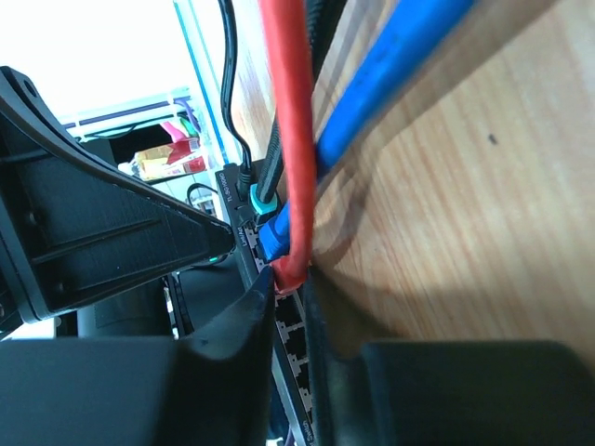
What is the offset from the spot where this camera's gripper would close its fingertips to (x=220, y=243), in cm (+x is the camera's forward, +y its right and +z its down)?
(2.1, -3.3, -1.0)

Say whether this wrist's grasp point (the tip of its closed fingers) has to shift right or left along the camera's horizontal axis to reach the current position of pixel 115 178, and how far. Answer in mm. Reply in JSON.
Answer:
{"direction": "left", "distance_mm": 73}

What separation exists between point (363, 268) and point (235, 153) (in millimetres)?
208

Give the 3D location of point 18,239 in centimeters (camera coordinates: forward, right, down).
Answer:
(13.1, -10.2, 0.7)

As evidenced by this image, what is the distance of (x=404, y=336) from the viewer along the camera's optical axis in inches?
3.21

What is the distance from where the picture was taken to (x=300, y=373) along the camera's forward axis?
0.152 m

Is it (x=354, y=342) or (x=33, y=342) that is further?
(x=354, y=342)

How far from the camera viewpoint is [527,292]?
4.3cm

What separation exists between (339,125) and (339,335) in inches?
1.70

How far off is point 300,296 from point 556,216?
0.129 m

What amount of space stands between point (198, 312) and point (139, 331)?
0.043 meters

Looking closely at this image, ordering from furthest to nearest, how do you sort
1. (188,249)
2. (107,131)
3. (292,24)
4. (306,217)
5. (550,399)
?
(107,131) → (188,249) → (306,217) → (292,24) → (550,399)

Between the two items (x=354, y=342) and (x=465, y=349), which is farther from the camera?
(x=354, y=342)

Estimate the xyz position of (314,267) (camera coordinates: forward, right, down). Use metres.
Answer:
(0.138, 0.008, 0.018)

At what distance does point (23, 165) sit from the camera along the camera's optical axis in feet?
0.455

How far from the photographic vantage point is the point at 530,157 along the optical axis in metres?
0.037

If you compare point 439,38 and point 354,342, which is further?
point 354,342

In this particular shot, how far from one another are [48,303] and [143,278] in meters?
0.036

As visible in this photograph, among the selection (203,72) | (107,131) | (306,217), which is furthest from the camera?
(107,131)

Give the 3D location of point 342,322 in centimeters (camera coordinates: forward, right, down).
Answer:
(8.5, 1.2, 2.4)

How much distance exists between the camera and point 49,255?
140mm

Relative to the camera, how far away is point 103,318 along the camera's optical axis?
24.4 centimetres

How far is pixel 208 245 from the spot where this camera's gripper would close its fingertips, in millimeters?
44

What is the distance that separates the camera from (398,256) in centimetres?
7.3

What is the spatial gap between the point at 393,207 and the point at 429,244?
0.011m

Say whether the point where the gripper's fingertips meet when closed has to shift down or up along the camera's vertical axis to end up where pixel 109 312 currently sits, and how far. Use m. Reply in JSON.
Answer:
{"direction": "down", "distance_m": 0.042}

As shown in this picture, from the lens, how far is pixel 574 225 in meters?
0.034
